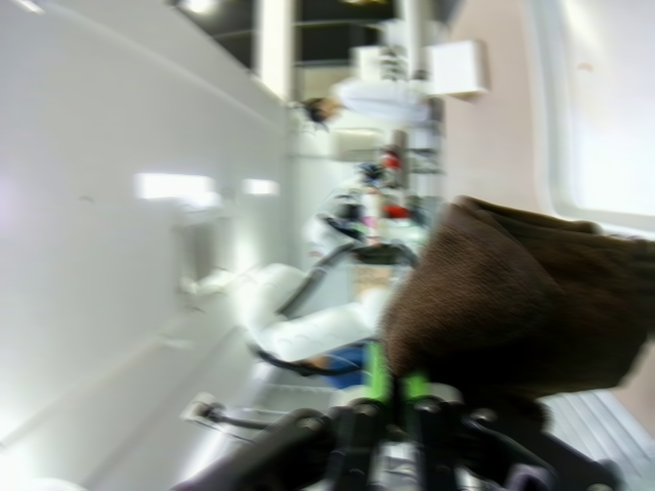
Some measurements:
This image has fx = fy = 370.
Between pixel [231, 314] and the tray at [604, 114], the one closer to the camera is the tray at [604, 114].
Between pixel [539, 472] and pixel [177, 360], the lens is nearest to pixel [539, 472].
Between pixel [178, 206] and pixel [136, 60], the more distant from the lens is pixel [178, 206].
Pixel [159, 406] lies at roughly 240 cm from the camera.
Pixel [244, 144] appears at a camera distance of 418 cm.
